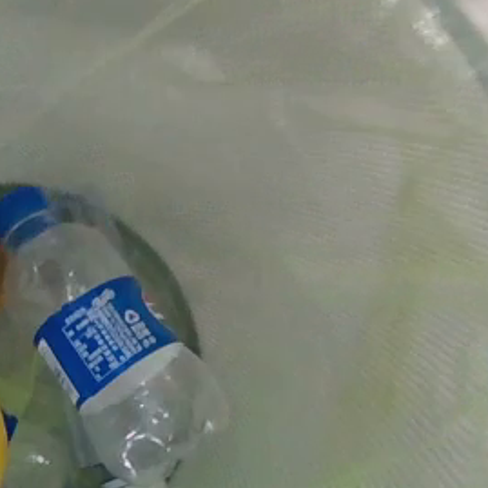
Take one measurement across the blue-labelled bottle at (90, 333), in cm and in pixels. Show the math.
Real size ≈ 5.0 cm
Edge pixels: (46, 361), (145, 300)
Apparent size = sqrt((145 - 46)^2 + (361 - 300)^2) = 116 px
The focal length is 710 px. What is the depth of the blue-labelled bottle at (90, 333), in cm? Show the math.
Distance = focal length * real size / apparent size = 710 * 5.0 / 116 = 30.6 cm
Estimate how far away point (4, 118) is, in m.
0.346
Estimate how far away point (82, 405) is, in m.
0.310
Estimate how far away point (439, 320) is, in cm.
28.2
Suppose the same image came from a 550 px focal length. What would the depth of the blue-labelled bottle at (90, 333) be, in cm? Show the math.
Distance = focal length * real size / apparent size = 550 * 5.0 / 116 = 23.7 cm
